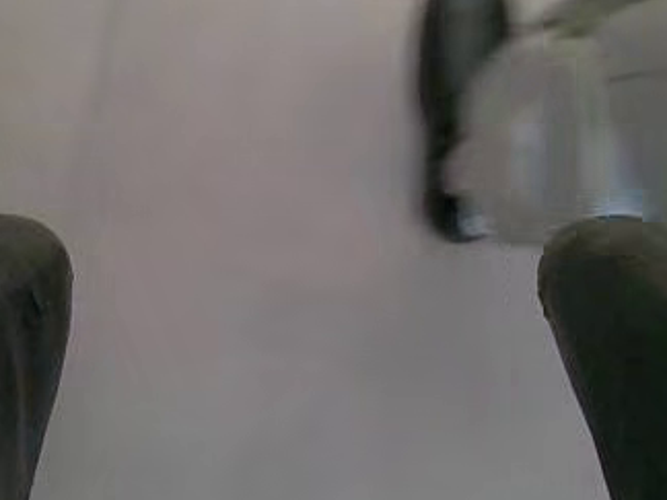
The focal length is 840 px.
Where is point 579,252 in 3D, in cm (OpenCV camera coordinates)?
(2.7, 0.0, 9.4)

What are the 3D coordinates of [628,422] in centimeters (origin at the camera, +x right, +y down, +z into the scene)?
(2.9, 1.7, 8.7)

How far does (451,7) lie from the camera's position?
58.2cm

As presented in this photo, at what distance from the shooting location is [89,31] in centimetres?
59.0

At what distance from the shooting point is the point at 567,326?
4.11 inches

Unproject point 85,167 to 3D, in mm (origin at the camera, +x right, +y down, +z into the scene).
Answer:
(-192, -63, 627)

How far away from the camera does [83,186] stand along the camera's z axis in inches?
24.89

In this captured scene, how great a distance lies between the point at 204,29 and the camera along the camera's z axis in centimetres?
59.1

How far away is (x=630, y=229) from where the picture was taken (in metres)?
0.09

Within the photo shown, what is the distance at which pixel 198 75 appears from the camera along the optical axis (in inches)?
23.73

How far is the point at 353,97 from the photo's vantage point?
61.0 centimetres

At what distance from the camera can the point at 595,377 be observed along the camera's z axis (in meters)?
0.09
